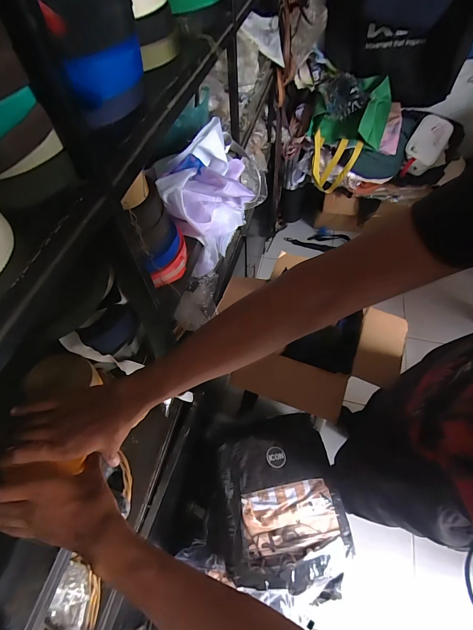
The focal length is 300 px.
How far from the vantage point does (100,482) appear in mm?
331

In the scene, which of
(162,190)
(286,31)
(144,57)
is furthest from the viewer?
(286,31)

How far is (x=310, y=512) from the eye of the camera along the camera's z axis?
70.9cm

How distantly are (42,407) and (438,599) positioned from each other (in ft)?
4.40

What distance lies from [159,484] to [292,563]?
0.34m

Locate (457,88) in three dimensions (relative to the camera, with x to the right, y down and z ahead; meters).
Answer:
(1.047, -1.075, 1.541)

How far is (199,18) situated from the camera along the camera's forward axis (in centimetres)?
53.4

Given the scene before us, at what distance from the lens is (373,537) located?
1.06 metres

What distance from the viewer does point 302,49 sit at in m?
1.29

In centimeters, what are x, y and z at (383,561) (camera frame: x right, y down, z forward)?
(50.4, 86.1, 103.4)

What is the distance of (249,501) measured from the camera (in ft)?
2.33

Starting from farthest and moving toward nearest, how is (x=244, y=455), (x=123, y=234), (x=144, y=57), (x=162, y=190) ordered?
(x=244, y=455), (x=162, y=190), (x=144, y=57), (x=123, y=234)

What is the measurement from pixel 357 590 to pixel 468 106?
219.5 centimetres

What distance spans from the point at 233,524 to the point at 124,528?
513mm

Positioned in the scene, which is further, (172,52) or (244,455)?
(244,455)

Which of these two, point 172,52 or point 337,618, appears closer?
point 172,52

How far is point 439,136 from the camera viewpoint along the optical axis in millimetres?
1558

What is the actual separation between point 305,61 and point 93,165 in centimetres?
154.4

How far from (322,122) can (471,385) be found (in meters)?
1.54

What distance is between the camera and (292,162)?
5.506ft

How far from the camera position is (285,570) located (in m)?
0.64

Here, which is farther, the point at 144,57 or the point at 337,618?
the point at 337,618

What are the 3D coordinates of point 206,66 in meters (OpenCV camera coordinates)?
(-0.054, -0.420, 0.531)
